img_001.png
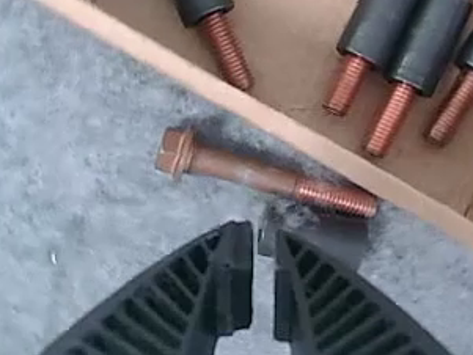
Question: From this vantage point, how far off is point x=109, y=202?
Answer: The depth is 24.3 cm.

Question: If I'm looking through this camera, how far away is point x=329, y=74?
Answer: It's roughly 23.7 cm from the lens.

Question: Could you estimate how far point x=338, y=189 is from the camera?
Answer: Estimated at 23.4 cm.

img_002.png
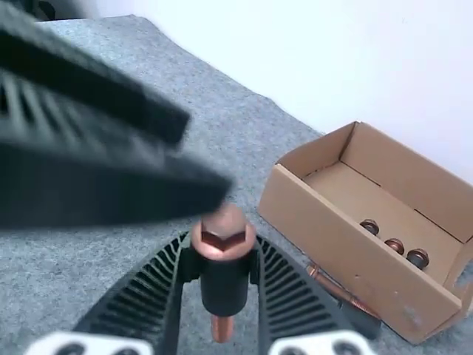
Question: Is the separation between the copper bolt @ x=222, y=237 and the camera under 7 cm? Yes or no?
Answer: no

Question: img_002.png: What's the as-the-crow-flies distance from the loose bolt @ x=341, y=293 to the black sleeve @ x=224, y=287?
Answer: The distance is about 20.8 cm.

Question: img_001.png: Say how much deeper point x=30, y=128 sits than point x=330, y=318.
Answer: 12.9 cm behind.

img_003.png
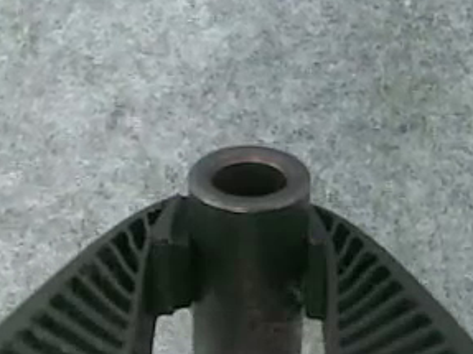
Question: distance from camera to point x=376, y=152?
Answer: The camera is 27.4 cm from point x=376, y=152.

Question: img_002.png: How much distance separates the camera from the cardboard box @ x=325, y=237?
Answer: The cardboard box @ x=325, y=237 sits about 30.6 cm away.

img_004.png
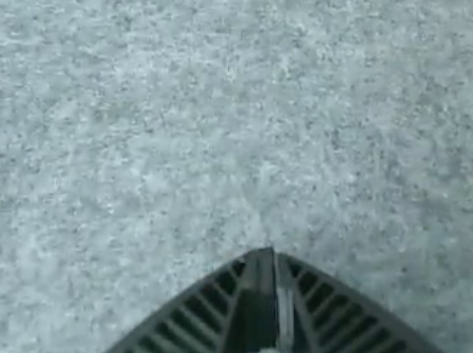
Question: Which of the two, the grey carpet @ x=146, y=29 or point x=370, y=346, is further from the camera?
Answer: It's the grey carpet @ x=146, y=29.

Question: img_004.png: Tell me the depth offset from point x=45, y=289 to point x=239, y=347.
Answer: Something like -6.9 cm.

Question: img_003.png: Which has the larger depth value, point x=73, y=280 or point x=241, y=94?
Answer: Probably point x=241, y=94.

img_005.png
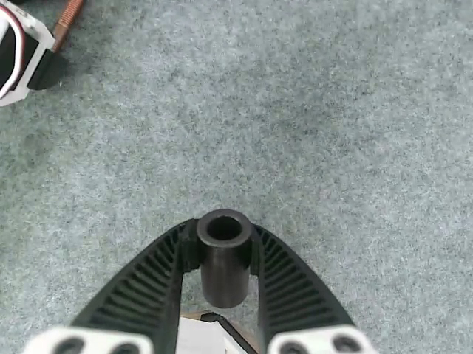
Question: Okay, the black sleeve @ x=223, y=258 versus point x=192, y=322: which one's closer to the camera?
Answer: That's the black sleeve @ x=223, y=258.

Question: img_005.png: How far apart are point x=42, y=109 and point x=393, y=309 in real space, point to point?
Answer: Around 30.6 cm.

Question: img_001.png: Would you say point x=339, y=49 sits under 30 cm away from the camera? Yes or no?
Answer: yes

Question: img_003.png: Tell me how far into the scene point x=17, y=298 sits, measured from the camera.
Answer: Around 28.2 cm.

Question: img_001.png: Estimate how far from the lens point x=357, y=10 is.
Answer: That's 22.4 cm.

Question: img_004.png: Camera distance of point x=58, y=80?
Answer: Depth: 22.1 cm.

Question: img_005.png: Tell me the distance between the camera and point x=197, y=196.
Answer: Roughly 25.1 cm.

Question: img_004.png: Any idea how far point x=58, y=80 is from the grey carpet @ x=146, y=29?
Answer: approx 3.4 cm

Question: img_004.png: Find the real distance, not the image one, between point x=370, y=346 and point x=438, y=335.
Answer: 7.4 cm or so.

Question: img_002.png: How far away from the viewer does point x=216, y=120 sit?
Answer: Approximately 47.2 cm.

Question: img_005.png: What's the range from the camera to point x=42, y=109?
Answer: Close to 24.0 cm.

